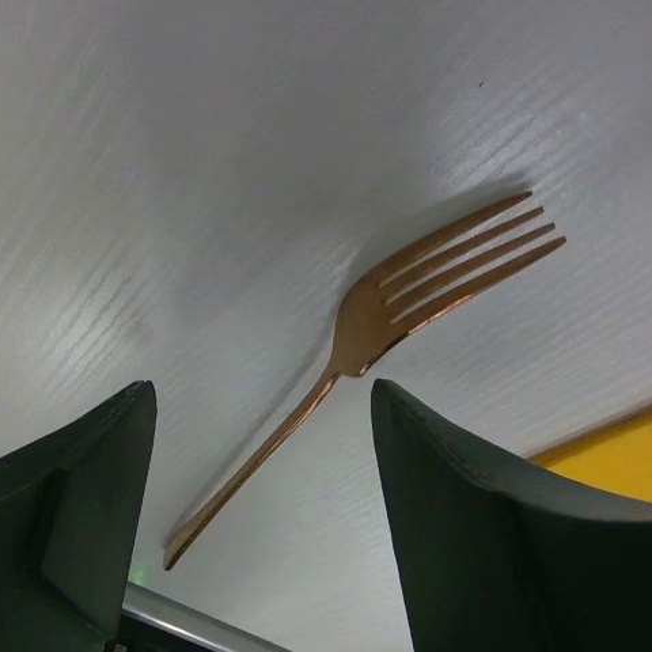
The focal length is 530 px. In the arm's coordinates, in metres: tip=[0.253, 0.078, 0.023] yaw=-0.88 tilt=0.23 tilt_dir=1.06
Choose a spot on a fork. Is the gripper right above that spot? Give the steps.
Fork: at (394, 299)
Going straight down, the gripper lands at: (266, 361)
Offset right in the image ≈ 0.033 m
Offset up in the image ≈ 0.031 m
Image right, in the arm's axes = (cos(yaw), sin(yaw)) = (cos(-0.88), sin(-0.88)) = (0.637, -0.771)
Image up, in the arm's axes = (-sin(yaw), cos(yaw)) = (0.771, 0.637)
Move = offset right × image right + offset up × image up = 0.033 × (0.637, -0.771) + 0.031 × (0.771, 0.637) = (0.045, -0.006) m
Goal = tip + move = (0.253, 0.078) + (0.045, -0.006) = (0.298, 0.072) m
Length of the move = √(0.045² + (-0.006)²) = 0.045 m
Lined up (within 0.02 m)? 0.045 ≥ 0.02, so no
